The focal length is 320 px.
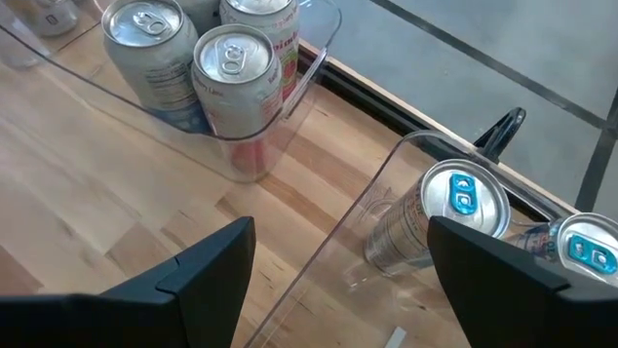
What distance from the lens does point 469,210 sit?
0.172 meters

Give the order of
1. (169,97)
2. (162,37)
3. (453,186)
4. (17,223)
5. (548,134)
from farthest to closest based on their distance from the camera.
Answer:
1. (548,134)
2. (17,223)
3. (169,97)
4. (162,37)
5. (453,186)

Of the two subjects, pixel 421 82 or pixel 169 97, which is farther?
pixel 421 82

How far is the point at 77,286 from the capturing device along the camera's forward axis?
10.46 inches

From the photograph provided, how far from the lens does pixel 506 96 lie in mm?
1505

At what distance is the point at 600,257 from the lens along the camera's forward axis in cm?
16.5

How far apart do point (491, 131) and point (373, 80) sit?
1.189 metres

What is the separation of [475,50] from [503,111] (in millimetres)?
384

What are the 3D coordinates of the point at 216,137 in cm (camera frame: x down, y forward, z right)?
(-2.9, 25.4, -7.3)

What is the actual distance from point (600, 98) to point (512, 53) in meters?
0.482

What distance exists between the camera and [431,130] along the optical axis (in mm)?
346

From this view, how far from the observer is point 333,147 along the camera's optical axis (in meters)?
0.340

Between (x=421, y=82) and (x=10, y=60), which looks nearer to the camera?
(x=10, y=60)

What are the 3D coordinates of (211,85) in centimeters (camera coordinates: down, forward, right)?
(-5.9, 21.1, -6.5)

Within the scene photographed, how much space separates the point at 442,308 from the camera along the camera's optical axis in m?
0.281

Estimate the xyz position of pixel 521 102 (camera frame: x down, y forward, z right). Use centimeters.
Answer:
(-34.4, 149.5, 102.9)

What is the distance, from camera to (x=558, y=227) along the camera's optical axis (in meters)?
0.179

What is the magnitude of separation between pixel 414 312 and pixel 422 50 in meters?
1.581

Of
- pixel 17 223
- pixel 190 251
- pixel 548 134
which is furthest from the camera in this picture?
pixel 548 134

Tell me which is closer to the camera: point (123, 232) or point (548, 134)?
point (123, 232)

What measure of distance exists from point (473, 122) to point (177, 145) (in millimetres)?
1426

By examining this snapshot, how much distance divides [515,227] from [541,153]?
4.468 ft

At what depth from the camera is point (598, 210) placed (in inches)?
50.82
